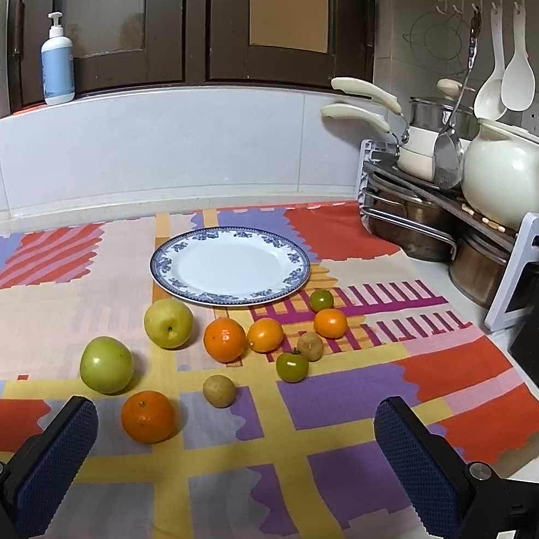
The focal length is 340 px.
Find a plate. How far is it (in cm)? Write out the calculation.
Location: (220, 266)
Edges: (150, 266), (309, 266)
Apparent size = 309 - 150 = 159 px
Physical size ≈ 21.8 cm
Distance from the camera = focal length · physical size / apparent size = 340 · 21.8 / 159 = 46.6 cm
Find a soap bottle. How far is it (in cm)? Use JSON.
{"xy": [57, 52], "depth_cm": 40.8}
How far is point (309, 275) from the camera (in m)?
0.436
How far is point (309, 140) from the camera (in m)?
0.586
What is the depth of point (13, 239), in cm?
54.8
